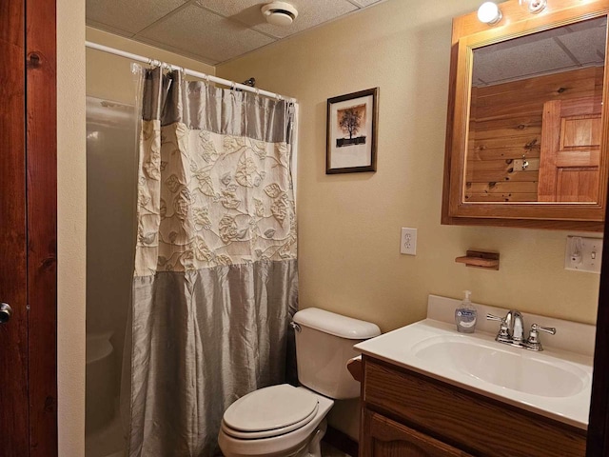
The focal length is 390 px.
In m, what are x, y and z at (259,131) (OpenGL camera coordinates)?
(-0.24, 0.52, -2.08)

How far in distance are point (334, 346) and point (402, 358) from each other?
0.63m

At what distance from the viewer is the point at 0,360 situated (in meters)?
1.18

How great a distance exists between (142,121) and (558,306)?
178 centimetres

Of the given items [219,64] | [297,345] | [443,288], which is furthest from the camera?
[219,64]

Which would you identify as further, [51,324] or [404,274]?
[404,274]

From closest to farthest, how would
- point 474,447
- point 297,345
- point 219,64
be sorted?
point 474,447, point 297,345, point 219,64

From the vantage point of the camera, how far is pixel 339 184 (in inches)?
80.7

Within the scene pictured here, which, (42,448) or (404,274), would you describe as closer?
(42,448)

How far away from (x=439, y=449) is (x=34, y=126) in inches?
62.4

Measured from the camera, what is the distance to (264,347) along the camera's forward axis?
2.12 metres

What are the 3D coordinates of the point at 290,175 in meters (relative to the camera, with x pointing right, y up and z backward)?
(-0.08, 0.30, -2.21)

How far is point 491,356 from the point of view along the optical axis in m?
1.37

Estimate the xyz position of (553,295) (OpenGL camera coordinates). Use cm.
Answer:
(88, -24, -138)

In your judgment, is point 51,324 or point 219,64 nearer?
point 51,324

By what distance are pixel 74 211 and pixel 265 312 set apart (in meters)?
1.10

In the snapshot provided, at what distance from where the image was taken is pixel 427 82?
1.67 meters

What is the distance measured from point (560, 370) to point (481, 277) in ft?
1.39

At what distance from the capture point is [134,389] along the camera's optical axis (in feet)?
5.48

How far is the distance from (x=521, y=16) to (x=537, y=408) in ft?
4.07

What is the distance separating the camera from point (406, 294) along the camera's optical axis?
178 cm

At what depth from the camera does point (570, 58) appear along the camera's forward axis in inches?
49.6

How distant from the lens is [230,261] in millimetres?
1968
